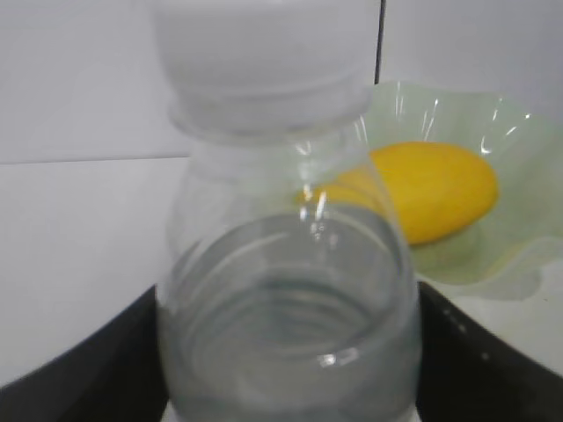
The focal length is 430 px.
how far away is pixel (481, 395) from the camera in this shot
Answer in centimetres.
7.5 centimetres
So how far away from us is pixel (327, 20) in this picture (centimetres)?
31.5 centimetres
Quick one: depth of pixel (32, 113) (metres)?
0.350 metres
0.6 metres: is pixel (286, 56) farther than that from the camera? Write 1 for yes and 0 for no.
0
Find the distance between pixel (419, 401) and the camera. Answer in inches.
4.1 inches
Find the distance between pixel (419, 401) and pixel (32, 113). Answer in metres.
0.357 metres
